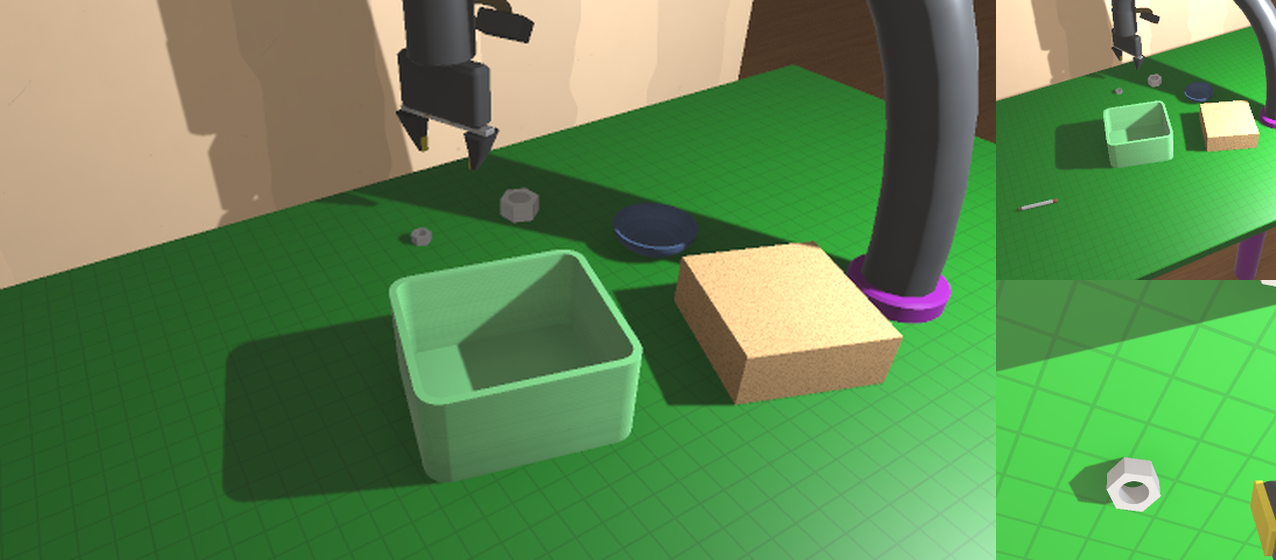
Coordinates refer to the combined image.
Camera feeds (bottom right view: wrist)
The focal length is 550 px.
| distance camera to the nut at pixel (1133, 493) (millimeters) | 233 |
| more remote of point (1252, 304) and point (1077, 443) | point (1077, 443) |
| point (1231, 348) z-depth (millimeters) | 199 |
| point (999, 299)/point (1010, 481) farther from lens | point (1010, 481) |
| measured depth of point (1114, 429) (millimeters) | 218 |
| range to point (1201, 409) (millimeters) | 214 |
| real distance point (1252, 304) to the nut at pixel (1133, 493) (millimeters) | 93 |
